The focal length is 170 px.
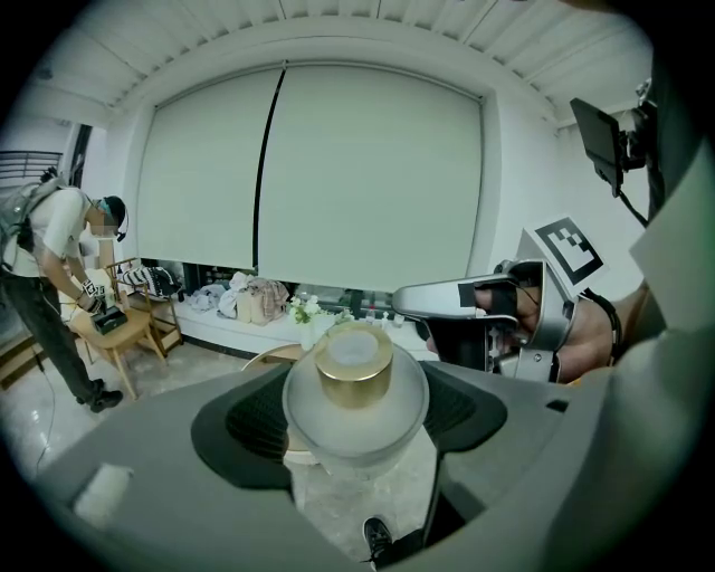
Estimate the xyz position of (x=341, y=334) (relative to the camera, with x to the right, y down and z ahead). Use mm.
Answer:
(-8, 29, 92)

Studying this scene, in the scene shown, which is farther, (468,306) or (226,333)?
(226,333)

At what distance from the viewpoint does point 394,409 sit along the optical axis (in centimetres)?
7.7

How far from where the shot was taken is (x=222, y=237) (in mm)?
1165

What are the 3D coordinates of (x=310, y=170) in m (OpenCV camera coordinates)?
(-0.333, -0.818, 1.070)

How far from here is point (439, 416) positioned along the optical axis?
0.250 feet

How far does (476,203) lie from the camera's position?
1164 millimetres

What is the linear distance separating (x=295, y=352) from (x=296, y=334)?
0.303m

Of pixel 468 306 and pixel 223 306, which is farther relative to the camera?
pixel 223 306

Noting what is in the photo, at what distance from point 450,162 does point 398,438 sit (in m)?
1.617

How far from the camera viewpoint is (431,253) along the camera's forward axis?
1.271 m

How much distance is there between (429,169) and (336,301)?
1422mm

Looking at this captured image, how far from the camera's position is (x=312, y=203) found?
1141mm

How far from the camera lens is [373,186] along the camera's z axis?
1.119 metres

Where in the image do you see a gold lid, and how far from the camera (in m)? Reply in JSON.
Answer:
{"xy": [353, 361], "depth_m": 0.079}

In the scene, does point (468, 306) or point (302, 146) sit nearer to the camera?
point (468, 306)

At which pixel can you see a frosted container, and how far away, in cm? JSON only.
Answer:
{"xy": [355, 394], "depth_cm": 7.4}

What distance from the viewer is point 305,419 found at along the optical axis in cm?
7.4

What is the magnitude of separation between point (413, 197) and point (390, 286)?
714 mm
